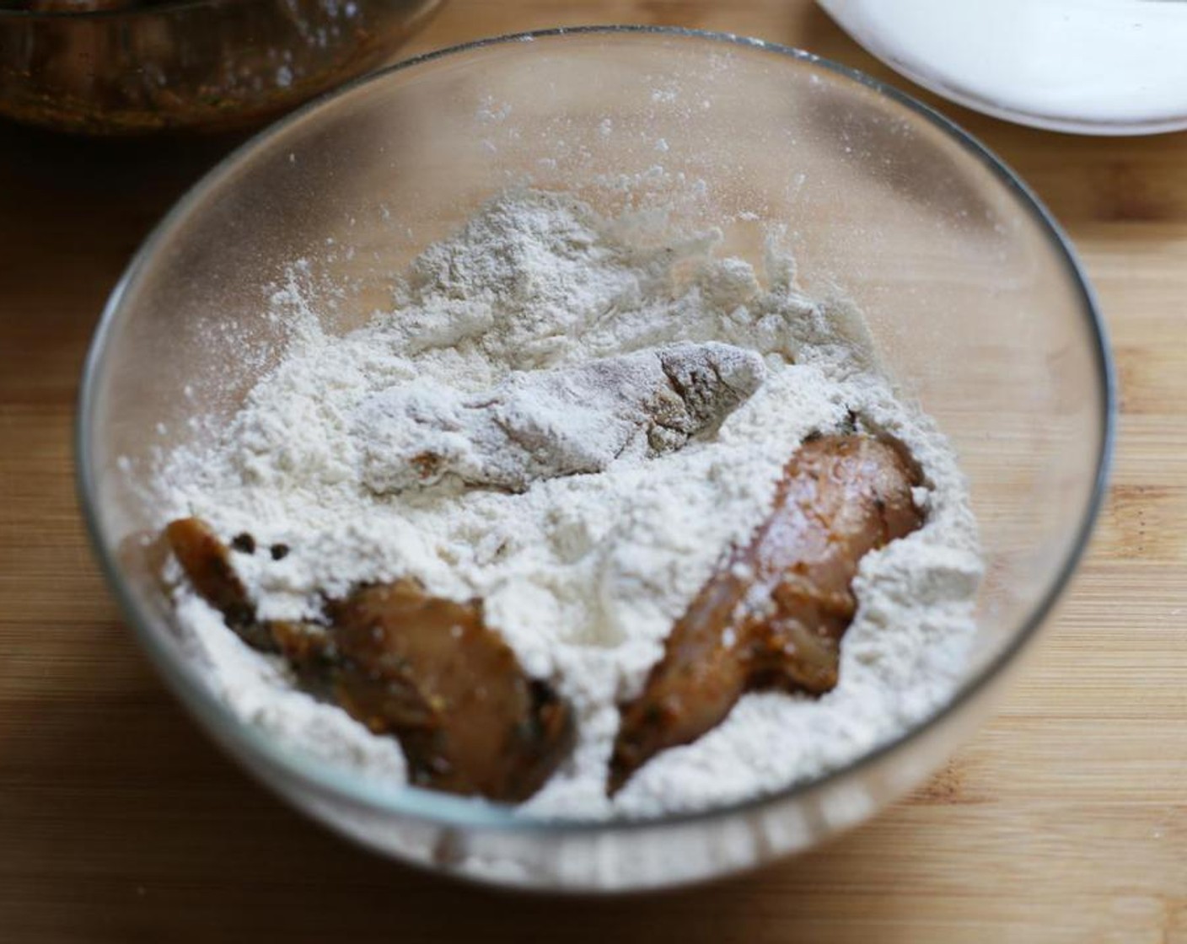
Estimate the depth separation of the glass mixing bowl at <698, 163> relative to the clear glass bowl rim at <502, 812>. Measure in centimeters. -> 15.7 cm
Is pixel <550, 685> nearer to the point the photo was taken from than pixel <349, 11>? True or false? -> true
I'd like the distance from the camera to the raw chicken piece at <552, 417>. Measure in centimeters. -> 49.4 cm
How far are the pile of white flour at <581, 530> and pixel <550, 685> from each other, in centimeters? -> 4.7 cm
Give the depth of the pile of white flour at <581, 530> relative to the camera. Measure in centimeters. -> 46.4 cm
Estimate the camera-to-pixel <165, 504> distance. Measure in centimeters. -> 47.2 cm
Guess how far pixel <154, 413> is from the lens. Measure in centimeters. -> 48.1 cm
